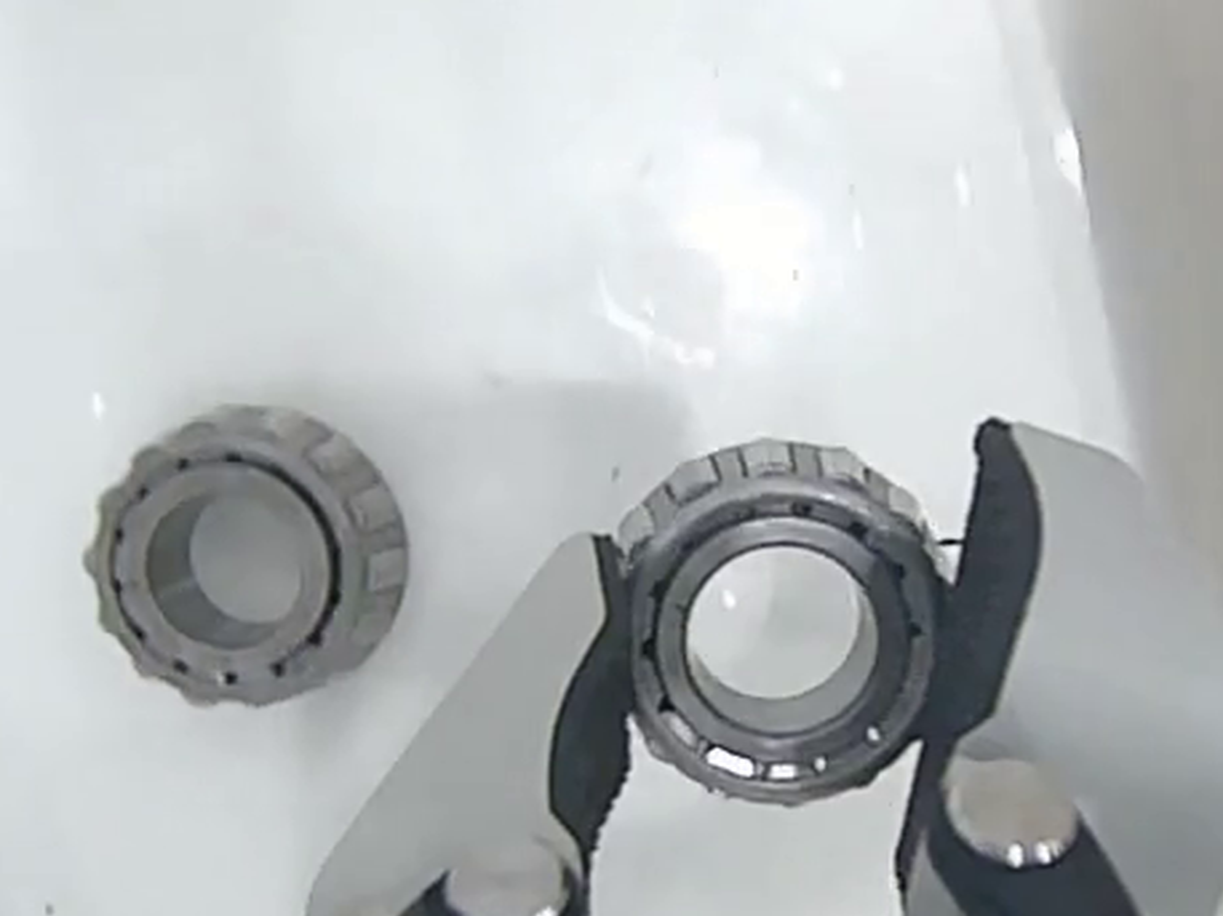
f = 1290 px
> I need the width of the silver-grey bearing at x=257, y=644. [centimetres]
~3.7cm
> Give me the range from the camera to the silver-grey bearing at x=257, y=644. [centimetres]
~15.9cm
